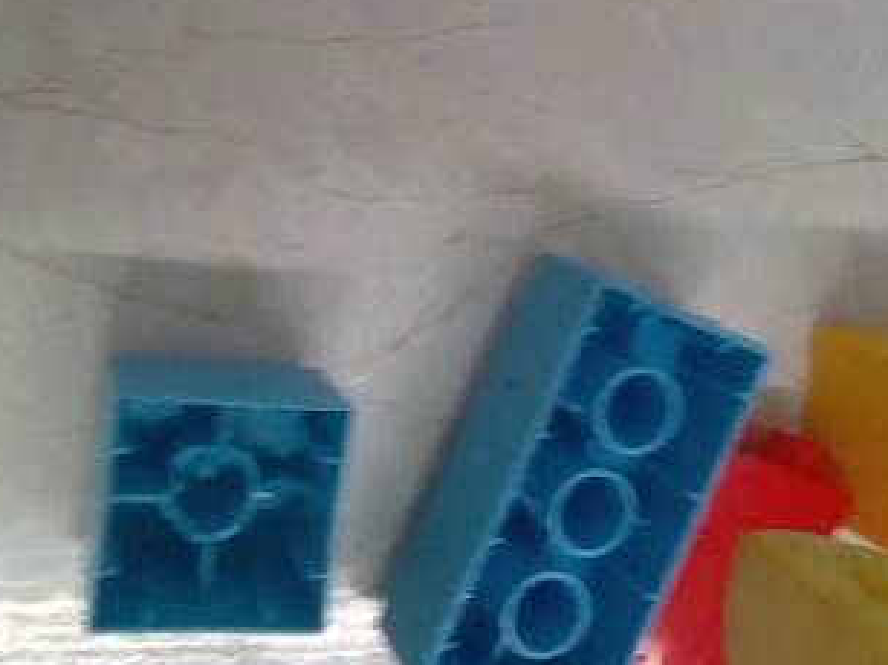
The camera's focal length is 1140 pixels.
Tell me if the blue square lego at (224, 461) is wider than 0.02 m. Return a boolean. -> true
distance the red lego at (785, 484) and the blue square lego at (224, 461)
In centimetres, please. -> 8.8 cm
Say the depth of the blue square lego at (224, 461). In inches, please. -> 6.2 in
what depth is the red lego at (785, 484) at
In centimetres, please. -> 17.7 cm
